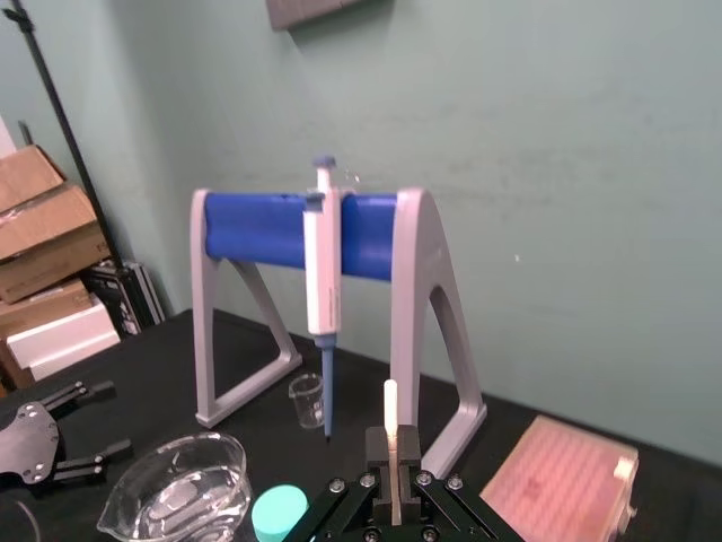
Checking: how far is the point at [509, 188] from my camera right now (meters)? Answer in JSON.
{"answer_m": 0.702}
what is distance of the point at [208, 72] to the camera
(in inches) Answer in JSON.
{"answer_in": 41.1}
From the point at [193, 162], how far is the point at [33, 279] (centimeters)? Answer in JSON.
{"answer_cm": 87.6}
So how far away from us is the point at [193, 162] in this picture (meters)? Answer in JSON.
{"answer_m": 1.235}
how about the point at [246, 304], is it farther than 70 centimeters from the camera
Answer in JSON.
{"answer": true}
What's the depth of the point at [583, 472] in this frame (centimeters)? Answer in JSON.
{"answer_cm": 34.3}
